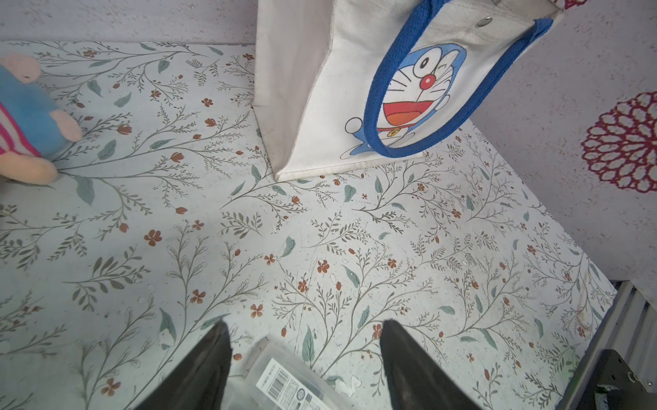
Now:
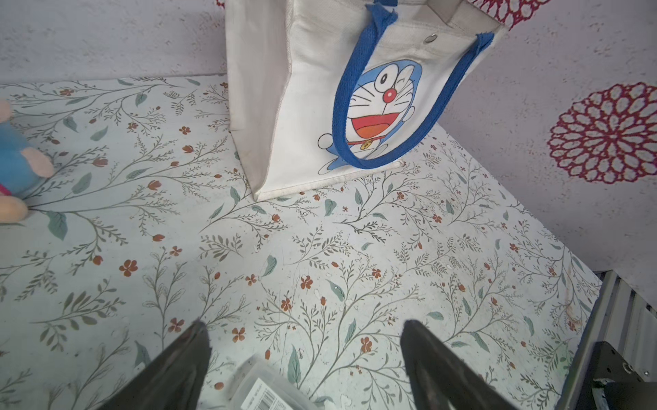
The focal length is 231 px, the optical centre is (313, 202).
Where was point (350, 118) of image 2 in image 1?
[383, 103]
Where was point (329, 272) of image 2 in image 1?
[346, 258]
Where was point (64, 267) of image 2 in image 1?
[92, 232]
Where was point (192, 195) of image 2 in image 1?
[214, 170]
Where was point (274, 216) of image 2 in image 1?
[294, 198]
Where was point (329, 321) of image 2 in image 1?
[343, 306]
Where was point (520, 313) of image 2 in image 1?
[531, 315]
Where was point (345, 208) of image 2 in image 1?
[364, 196]
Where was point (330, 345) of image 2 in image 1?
[344, 329]
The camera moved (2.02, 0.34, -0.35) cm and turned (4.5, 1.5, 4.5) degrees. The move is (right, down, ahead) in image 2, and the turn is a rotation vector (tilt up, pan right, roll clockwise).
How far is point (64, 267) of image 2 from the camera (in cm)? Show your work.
Match in image 1: (92, 232)
Lens distortion: small
Corrected for the turn = (92, 232) rotated by (-4.5, -1.5, -4.5) degrees = (80, 270)
Parallax in x = 80 - 64 = 16 px
Pixels from centre = 80 - 313 = -233 px
Depth = (focal length * move right - pixels from centre * move ahead) / parallax = (231 * 2.02 - (-233) * (-0.35)) / 16 = (466.62 - 81.55) / 16 = 385.07 / 16 = 24.1 cm
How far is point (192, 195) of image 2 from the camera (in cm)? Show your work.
Match in image 1: (214, 170)
Lens distortion: small
Corrected for the turn = (214, 170) rotated by (-4.5, -1.5, -4.5) degrees = (206, 196)
Parallax in x = 206 - 192 = 14 px
Pixels from centre = 206 - 313 = -107 px
Depth = (focal length * move right - pixels from centre * move ahead) / parallax = (231 * 2.02 - (-107) * (-0.35)) / 14 = (466.62 - 37.45) / 14 = 429.17 / 14 = 30.7 cm
